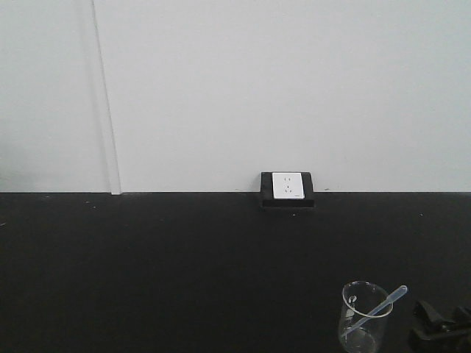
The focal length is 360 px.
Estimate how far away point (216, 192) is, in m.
1.105
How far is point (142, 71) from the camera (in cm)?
95.5
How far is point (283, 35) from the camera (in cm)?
91.9
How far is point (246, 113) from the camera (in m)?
1.004
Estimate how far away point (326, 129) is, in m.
1.023
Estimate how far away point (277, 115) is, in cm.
100.6
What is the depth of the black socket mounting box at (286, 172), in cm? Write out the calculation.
Endpoints: (260, 172), (311, 171)
Physical size ≈ 15.0 cm
Apparent size = sqrt((311 - 260)^2 + (172 - 171)^2) = 51 px
Depth = focal length * physical size / apparent size = 360 * 15.0 / 51 = 105.9 cm
